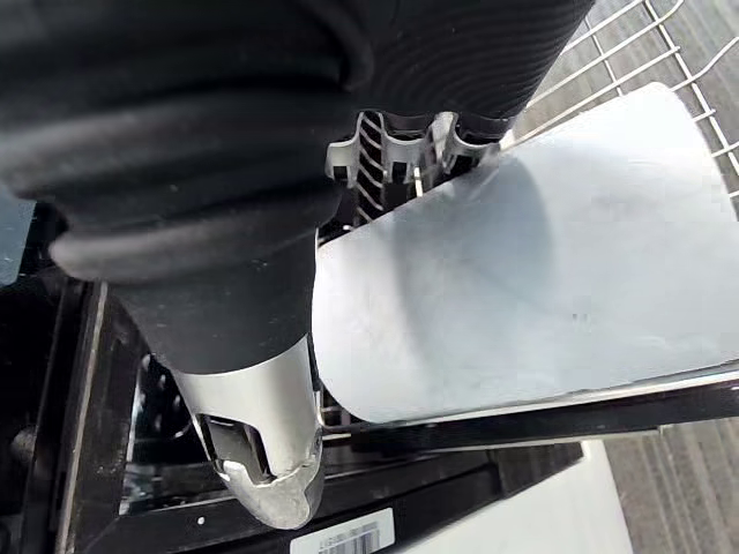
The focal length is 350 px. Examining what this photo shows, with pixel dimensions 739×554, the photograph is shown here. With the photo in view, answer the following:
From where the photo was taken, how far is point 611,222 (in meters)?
0.090

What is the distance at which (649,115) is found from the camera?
8.9 cm

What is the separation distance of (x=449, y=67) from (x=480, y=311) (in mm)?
67

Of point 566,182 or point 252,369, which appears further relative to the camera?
point 566,182

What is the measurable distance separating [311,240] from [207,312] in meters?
0.023

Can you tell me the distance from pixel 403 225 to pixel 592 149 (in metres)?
0.059

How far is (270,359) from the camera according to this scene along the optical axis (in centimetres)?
6.9

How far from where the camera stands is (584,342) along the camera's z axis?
3.76 inches

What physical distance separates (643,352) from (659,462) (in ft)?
2.080

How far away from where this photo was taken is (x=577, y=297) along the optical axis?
0.095 meters

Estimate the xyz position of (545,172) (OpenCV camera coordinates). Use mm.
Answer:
(52, -33, 98)

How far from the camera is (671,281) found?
0.283 ft

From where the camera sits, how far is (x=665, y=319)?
0.288 ft

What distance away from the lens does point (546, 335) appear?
0.326ft

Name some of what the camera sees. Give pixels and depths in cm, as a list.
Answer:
- cup (521, 290): 10.1 cm

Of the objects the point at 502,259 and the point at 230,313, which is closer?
the point at 230,313

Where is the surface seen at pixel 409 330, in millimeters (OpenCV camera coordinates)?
(17, 14, 121)

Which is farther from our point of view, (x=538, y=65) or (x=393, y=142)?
(x=393, y=142)
